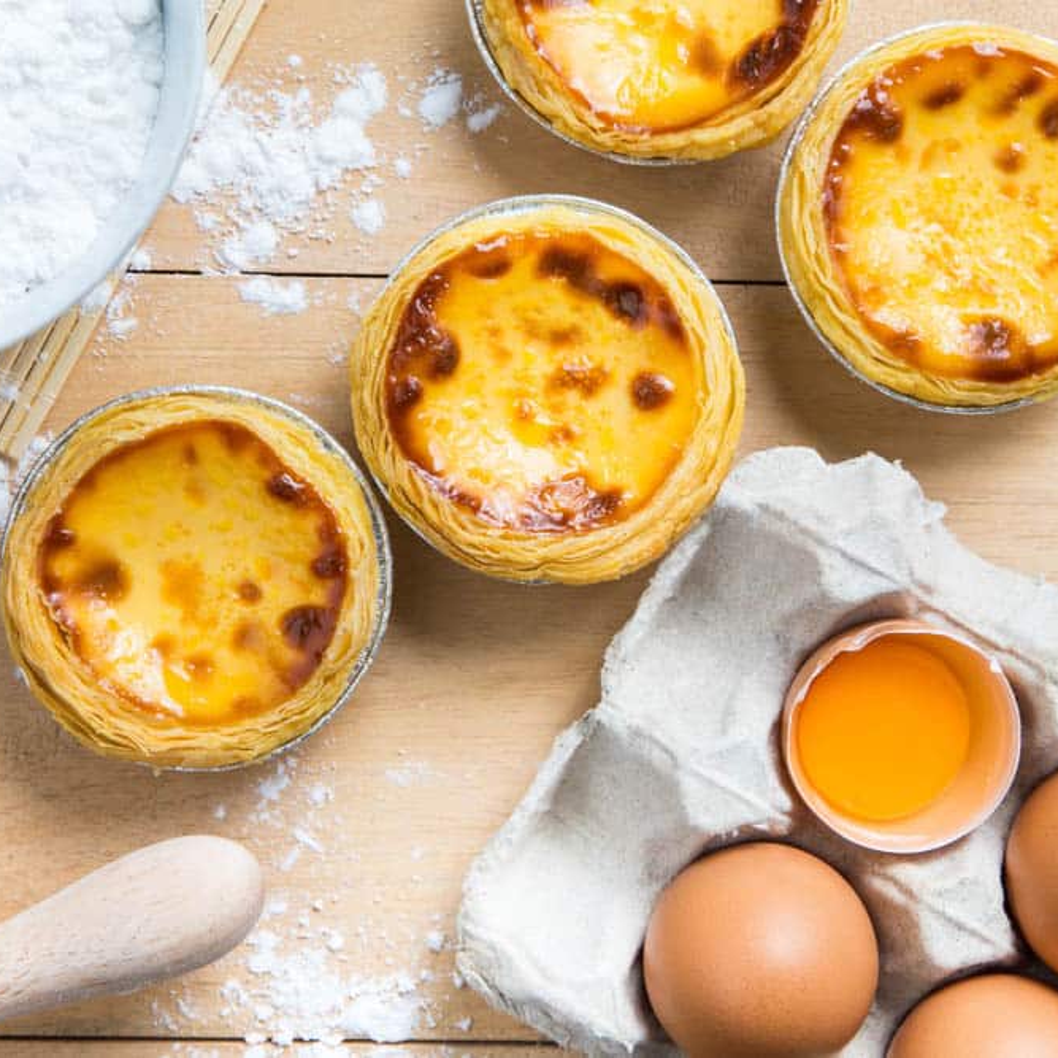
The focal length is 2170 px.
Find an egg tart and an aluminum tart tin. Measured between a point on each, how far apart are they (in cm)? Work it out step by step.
Egg tart: pixel (548, 391), depth ≈ 41.0 cm
Aluminum tart tin: pixel (533, 205), depth ≈ 41.3 cm
Gap across the image ≈ 3.6 cm
Depth gap = 41.3 - 41.0 = 0.3 cm
Straight-line distance = √(gap across the image² + depth gap²) = √(3.6² + 0.3²) = 3.6 cm
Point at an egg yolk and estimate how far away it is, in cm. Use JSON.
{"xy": [884, 730], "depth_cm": 40.9}
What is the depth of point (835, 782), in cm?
40.8
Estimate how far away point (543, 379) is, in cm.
41.0
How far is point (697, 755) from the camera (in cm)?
40.5
